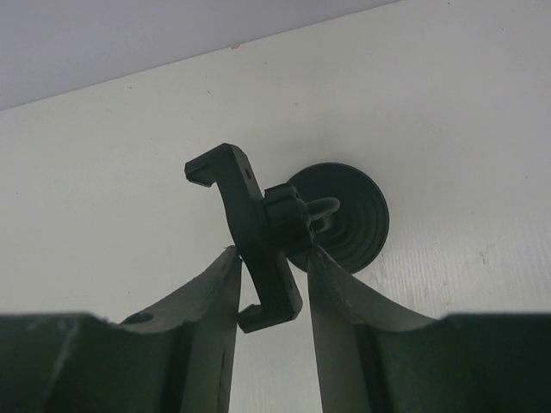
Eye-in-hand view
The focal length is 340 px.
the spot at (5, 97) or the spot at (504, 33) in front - the spot at (504, 33)
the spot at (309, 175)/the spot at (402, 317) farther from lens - the spot at (309, 175)
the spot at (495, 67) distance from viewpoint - 305 millimeters
